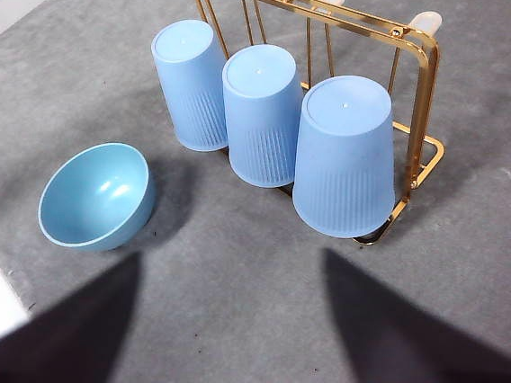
Input: Measured side to side, is the bowl larger than 5.8 centimetres?
A) No
B) Yes
Output: B) Yes
